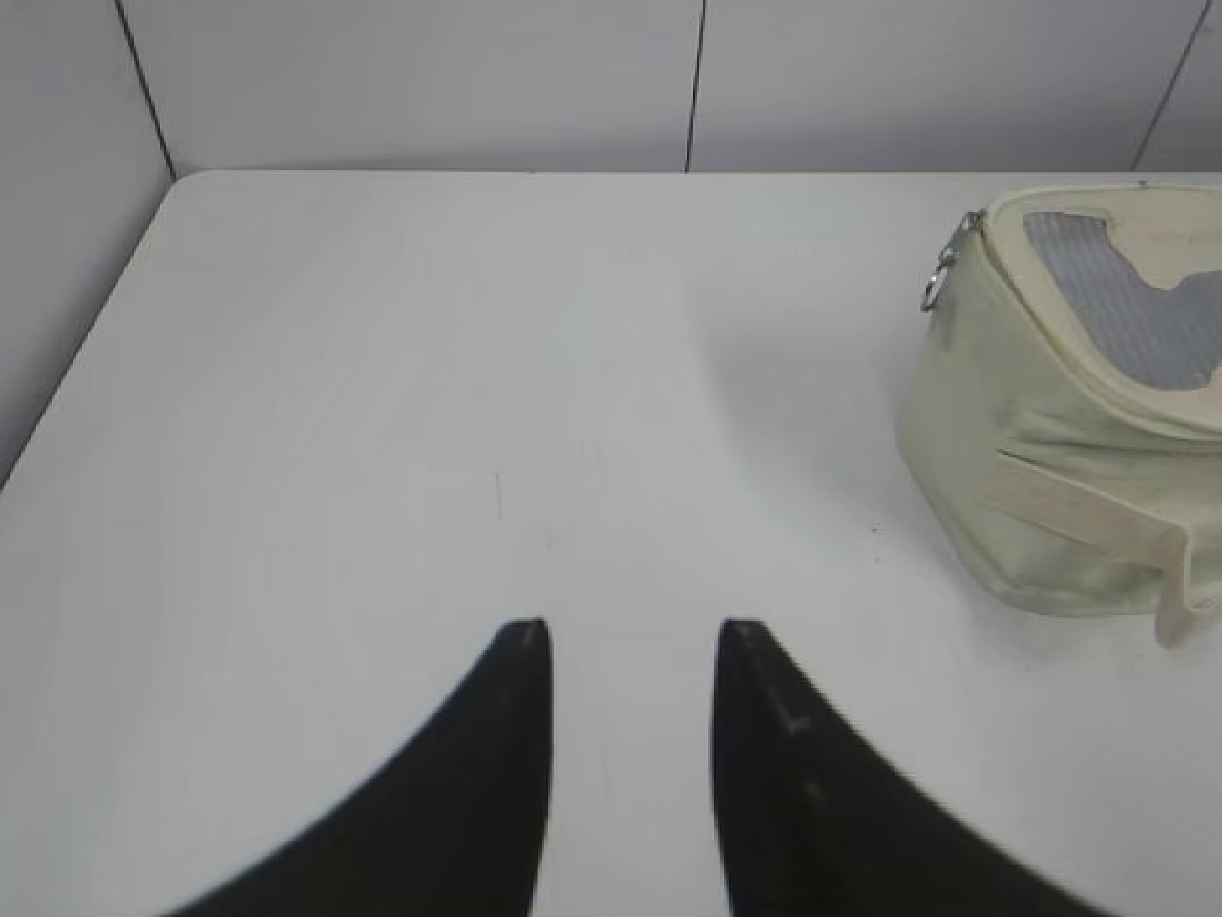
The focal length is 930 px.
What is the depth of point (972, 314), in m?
0.354
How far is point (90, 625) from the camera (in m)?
0.365
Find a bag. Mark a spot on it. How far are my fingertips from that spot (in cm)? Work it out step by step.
Where the fingertips would meet: at (634, 685), depth ~ 12.0 cm
Bag: at (1060, 423), depth ~ 31.3 cm
Ahead = object depth - fingertip depth = 31.3 - 12.0 = 19.3 cm
Right of the fingertips ~ 14.5 cm
Down from the fingertips ~ -3.5 cm
Straight-line distance = sqrt(ahead**2 + right**2 + down**2) = sqrt(19.3**2 + 14.5**2 + (-3.5)**2) = 24.4 cm
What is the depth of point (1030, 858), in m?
0.318
